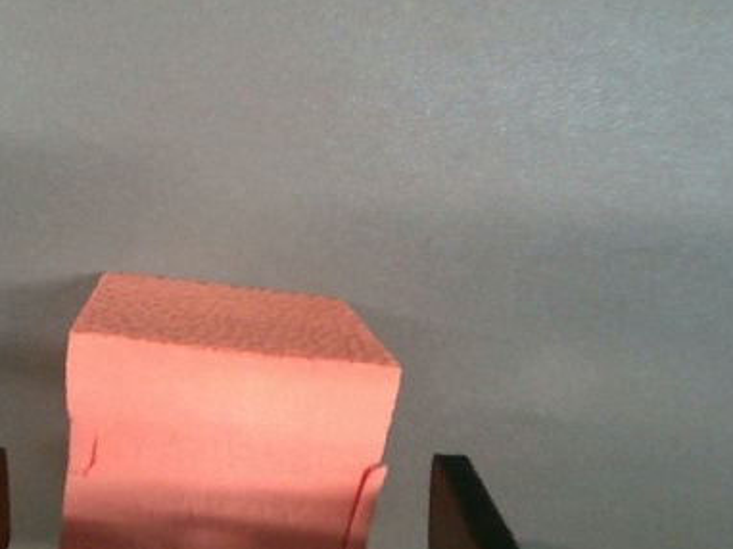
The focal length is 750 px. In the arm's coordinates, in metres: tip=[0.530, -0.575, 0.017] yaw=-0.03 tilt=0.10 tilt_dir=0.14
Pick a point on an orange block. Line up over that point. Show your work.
Orange block: at (233, 409)
Going straight down, the gripper lands at: (220, 498)
Error right in the picture: about 0.002 m
Error up in the picture: about 0.030 m
Picture right, in the arm's axes = (cos(yaw), sin(yaw)) = (cos(-0.03), sin(-0.03)) = (1.000, -0.030)
Picture up, in the arm's axes = (-sin(yaw), cos(yaw)) = (0.030, 1.000)
Move = error right * picture right + error up * picture up = 0.002 * (1.000, -0.030) + 0.030 * (0.030, 1.000) = (0.003, 0.030) m
New position = tip + move = (0.530, -0.575) + (0.003, 0.030) = (0.533, -0.545) m
Distance to move = sqrt(0.003^2 + 0.030^2) = 0.030 m
Lined up before the move (within 0.02 m)? 0.030 >= 0.02, so no
